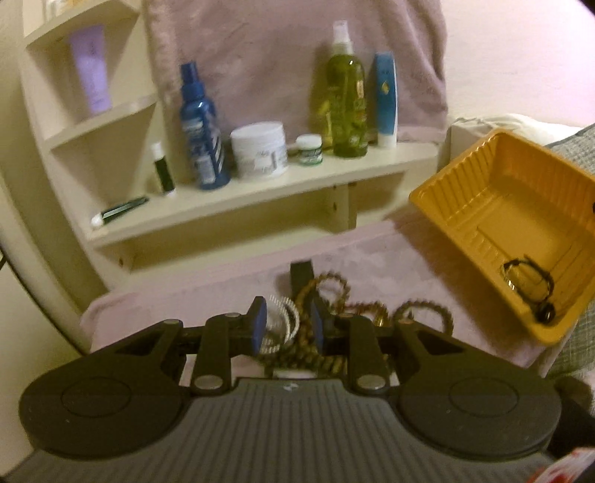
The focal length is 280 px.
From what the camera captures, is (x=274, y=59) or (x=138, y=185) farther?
(x=138, y=185)

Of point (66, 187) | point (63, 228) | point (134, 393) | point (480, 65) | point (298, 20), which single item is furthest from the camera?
point (480, 65)

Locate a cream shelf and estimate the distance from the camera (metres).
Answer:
(260,200), 0.304 metres

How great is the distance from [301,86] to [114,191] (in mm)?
296

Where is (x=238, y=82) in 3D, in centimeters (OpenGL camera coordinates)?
(-6.5, 18.7, -29.6)

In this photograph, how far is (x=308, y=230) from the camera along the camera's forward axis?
405mm

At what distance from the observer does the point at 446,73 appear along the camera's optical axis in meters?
0.395

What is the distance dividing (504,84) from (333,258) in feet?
1.969

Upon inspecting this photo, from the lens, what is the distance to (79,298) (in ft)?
1.322

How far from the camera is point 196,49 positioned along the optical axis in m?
0.259

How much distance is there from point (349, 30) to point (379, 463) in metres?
0.408

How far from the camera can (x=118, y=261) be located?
13.30 inches

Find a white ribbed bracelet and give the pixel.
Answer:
[284, 321]

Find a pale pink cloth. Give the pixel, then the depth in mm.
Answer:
[208, 290], 315 mm

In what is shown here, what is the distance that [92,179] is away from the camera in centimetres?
29.9

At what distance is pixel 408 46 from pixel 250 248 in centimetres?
38.4

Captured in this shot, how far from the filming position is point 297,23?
10.57 inches

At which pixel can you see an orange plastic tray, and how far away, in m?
(464, 193), 0.350 m

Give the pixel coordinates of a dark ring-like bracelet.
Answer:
(527, 282)

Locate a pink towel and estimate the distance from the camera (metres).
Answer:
(260,55), 0.284 metres

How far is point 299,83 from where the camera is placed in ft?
1.040

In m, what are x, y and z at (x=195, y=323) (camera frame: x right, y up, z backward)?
(-0.103, -0.094, -0.275)

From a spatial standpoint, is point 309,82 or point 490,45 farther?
point 490,45
